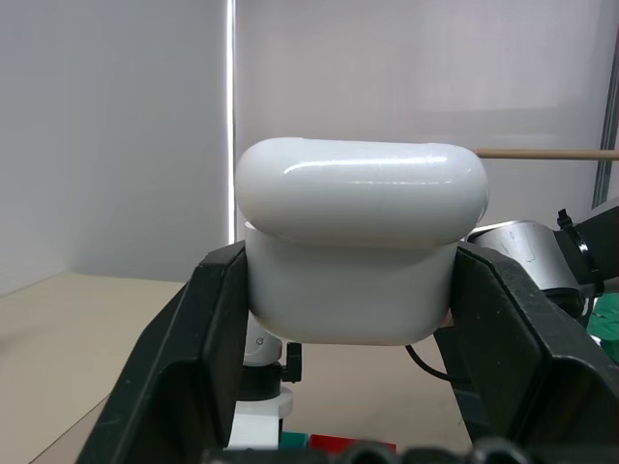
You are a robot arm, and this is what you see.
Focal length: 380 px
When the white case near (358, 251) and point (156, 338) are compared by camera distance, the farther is the white case near (358, 251).
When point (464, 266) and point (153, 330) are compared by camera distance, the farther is point (464, 266).
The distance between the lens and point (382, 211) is 73 mm.
